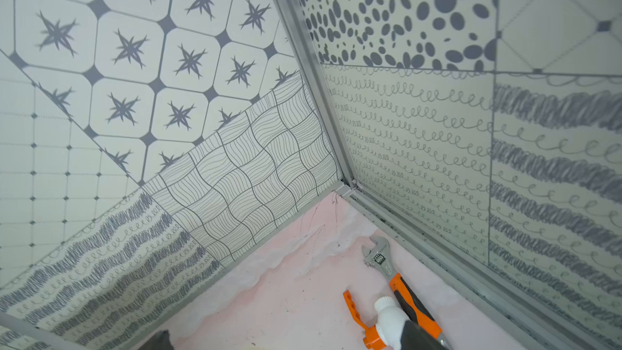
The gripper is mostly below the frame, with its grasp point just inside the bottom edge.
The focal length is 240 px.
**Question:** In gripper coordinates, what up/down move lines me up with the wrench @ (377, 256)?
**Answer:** down 17.4cm

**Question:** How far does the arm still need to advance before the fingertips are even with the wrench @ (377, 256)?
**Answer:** ~27.3cm

